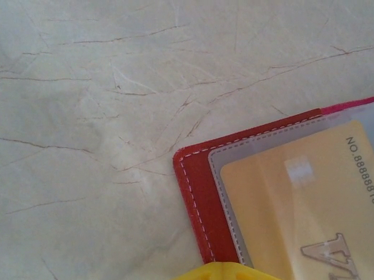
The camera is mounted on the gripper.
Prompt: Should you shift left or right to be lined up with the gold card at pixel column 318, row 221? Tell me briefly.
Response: Right, no doubt.

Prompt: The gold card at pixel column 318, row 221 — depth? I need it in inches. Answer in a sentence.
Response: The gold card at pixel column 318, row 221 sits about 4 inches away.

